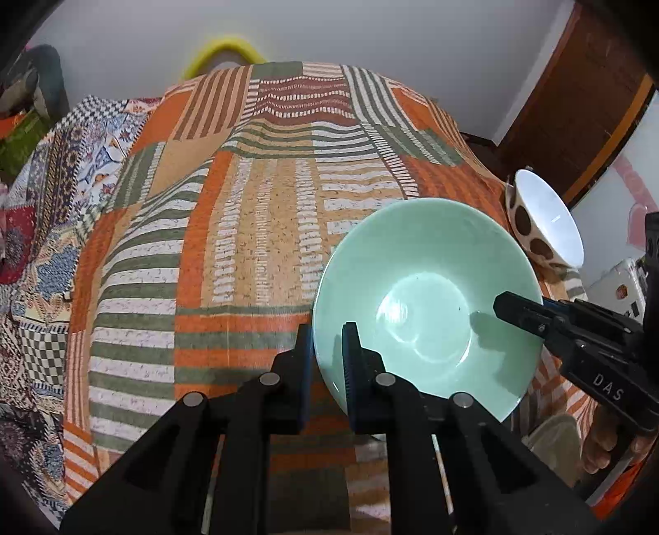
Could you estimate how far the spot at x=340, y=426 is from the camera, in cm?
14.0cm
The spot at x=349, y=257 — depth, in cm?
14.0cm
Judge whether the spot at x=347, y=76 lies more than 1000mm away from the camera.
no
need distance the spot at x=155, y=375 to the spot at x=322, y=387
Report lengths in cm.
11.8cm
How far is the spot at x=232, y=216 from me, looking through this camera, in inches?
7.8in
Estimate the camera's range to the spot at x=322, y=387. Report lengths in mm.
152mm
